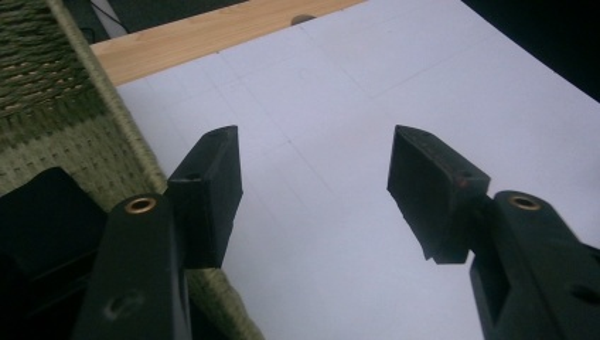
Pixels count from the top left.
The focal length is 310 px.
the spot at pixel (43,118) distance from lens:
11.3 in.
the woven green basket at (62,121) depth estimate:
11.4 in.
measured depth of the spot at pixel (296,312):
9.4 in.
the spot at pixel (331,97) z-depth:
14.0 in.
distance from camera to the spot at pixel (283,231):
10.6 in.
the spot at pixel (529,88) / the woven green basket at (62,121) distance:
21.9 in.
